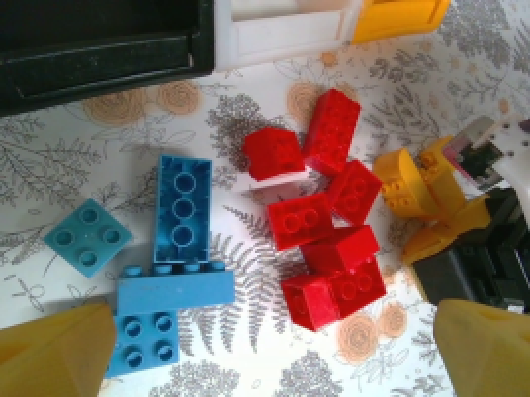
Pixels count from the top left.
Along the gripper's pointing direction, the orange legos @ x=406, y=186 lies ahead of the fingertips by 17 centimeters.
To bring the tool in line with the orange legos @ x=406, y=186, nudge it right.
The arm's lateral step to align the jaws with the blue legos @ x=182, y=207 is 5 centimeters to the left.
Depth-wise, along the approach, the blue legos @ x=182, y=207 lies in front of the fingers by 11 centimeters.
